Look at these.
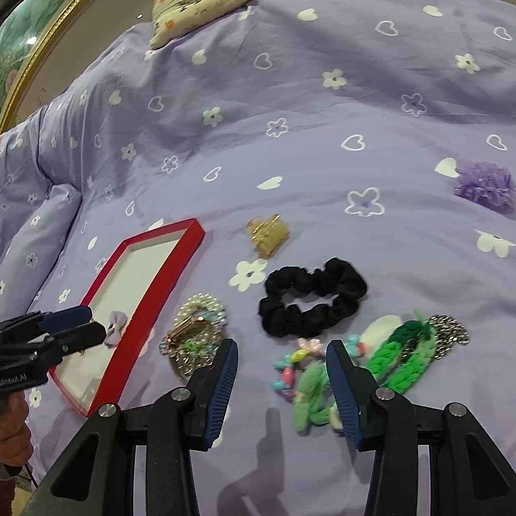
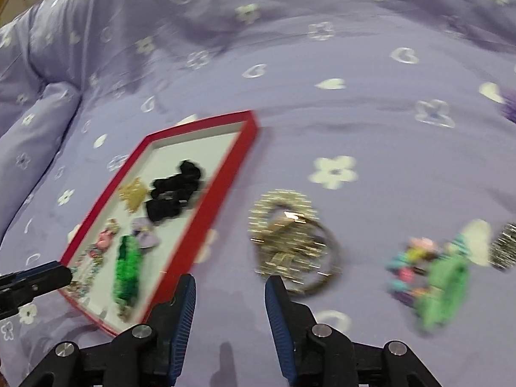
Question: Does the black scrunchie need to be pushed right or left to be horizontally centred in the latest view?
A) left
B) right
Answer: B

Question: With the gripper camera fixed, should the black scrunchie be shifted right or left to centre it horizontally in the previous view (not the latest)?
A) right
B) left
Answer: B

